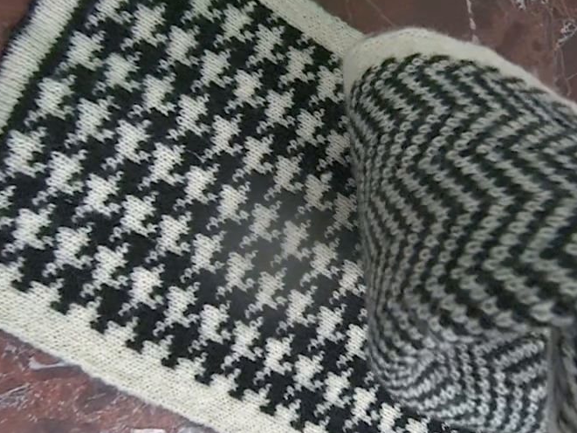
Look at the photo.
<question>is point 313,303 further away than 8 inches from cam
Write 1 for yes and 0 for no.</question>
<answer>1</answer>
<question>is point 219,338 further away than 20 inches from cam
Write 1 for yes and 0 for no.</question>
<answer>0</answer>
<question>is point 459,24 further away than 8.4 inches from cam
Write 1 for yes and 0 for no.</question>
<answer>1</answer>
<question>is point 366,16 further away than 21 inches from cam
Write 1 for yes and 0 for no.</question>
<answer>0</answer>
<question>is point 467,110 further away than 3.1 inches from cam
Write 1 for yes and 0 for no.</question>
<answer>1</answer>
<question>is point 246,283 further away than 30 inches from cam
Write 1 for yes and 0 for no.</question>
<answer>0</answer>
